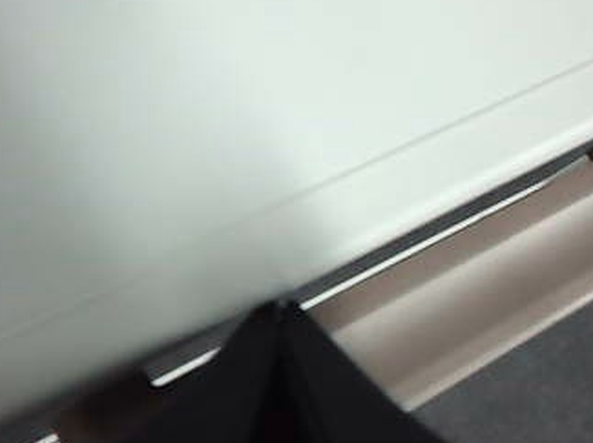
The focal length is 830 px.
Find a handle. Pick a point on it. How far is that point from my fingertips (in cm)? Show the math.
Where the fingertips would meet: at (284, 362), depth ≈ 12.3 cm
Handle: at (539, 261), depth ≈ 15.4 cm
Ahead = object depth - fingertip depth = 15.4 - 12.3 = 3.1 cm
Right of the fingertips ≈ 4.7 cm
Down from the fingertips ≈ -1.2 cm
Distance = √(ahead² + right² + down²) = √(3.1² + 4.7² + (-1.2)²) = 5.8 cm
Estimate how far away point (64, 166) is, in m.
0.115
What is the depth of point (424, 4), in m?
0.133
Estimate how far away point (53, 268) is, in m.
0.115
